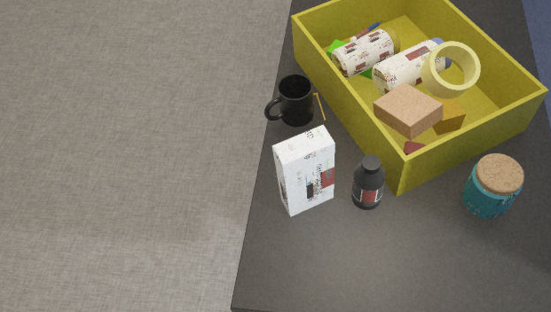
<question>Point (295, 2): more than 73 cm from the lens or not? Write 1 for yes and 0 for no.</question>
<answer>1</answer>
<question>The jar near (492, 185): more than 200 cm from the lens or not? Write 1 for yes and 0 for no.</question>
<answer>0</answer>
<question>Point (11, 201): more than 300 cm from the lens or not? Write 1 for yes and 0 for no.</question>
<answer>0</answer>
<question>The bottle near (368, 183): more than 110 cm from the lens or not? Write 1 for yes and 0 for no.</question>
<answer>0</answer>
